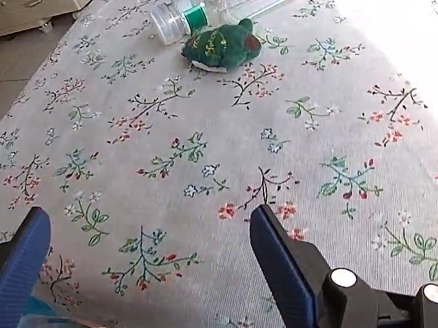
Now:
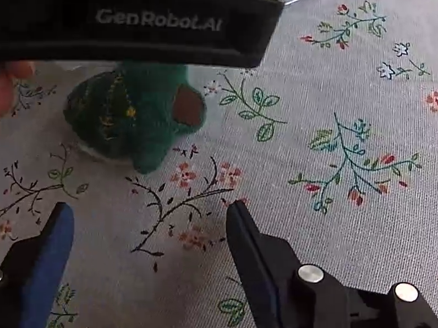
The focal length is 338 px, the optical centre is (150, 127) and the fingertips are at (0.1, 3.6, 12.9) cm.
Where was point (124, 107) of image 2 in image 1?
[220, 40]
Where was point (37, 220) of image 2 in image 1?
[165, 113]
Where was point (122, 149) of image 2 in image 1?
[218, 61]
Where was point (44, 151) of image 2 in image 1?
[157, 85]
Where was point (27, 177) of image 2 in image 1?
[149, 97]
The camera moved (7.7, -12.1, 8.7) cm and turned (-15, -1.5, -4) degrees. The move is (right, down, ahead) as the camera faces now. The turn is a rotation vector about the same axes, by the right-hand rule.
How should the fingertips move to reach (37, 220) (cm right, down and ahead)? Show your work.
Same point in image 1: (165, 113)
Lens distortion: noticeable, but triangulation still works here
Corrected for the turn = (165, 113) rotated by (15, 1.5, 4) degrees = (179, 23)
Shift in y = 23 − 220 = -197 px
Pixels from centre = 23 − 127 = -104 px
Depth = (focal length × move down − pixels from centre × move ahead) ÷ shift = (338 × (-12.1) − (-104) × 8.7) ÷ (-197) = (-4089.8 − (-904.8)) ÷ (-197) = -3185 ÷ (-197) = 16.2 cm
Right of the camera ≈ -5.7 cm
Down from the camera ≈ 4.7 cm
From the fingertips = (right, down, depth) − fingertips = (-5.7, 4.7, 16.2) − (0.1, 3.6, 12.9) = (-5.8, 1.1, 3.3) cm
Would closing now pinch that exact spot? no
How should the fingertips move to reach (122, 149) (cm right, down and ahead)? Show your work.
Same point in image 1: (218, 61)
Lens distortion: small
Corrected for the turn = (218, 61) rotated by (15, 1.5, 4) degrees = (242, -33)
Shift in y = -33 − 149 = -182 px
Pixels from centre = -33 − 127 = -160 px
Depth = (focal length × move down − pixels from centre × move ahead) ÷ shift = (338 × (-12.1) − (-160) × 8.7) ÷ (-182) = (-4089.8 − (-1392)) ÷ (-182) = -2697.8 ÷ (-182) = 14.8 cm
Right of the camera = (x − centre x) × depth ÷ focal length = (122 − 150) × 14.8 ÷ 338 = -1.2 cm
Down from the camera = (y − centre y) × depth ÷ focal length = (149 − 127) × 14.8 ÷ 338 = 1.0 cm
From the fingertips = (right, down, depth) − fingertips = (-1.2, 1.0, 14.8) − (0.1, 3.6, 12.9) = (-1.3, -2.6, 1.9) cm
Would closing now pinch that exact spot? no
